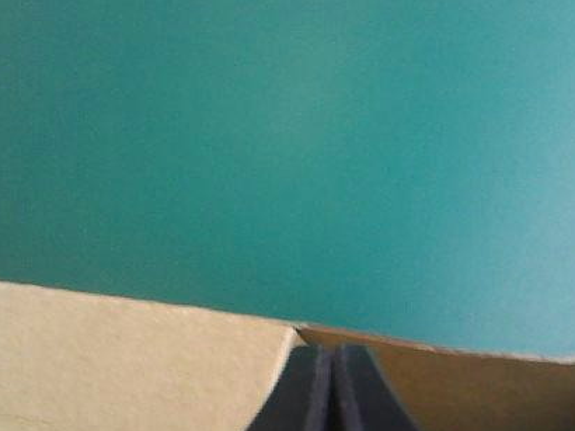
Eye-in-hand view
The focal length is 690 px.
Estimate depth: the point at [14, 38]. No need to be exact. 53 centimetres.
How far into the scene is the point at [9, 45], counting from the camera? No need to be exact. 53 centimetres.
Am I right that the point at [539, 178] is closer to the camera than the point at [178, 100], or not? True or false? True.
Compute the depth of the point at [571, 7] in camera coordinates. No need to be exact. 43 centimetres.
I want to know how far the point at [291, 225] is from the camera. No need to be exact. 44 centimetres.
What's the length of the vector from the point at [571, 7] to the point at [291, 225]? No need to be exact. 22 centimetres.
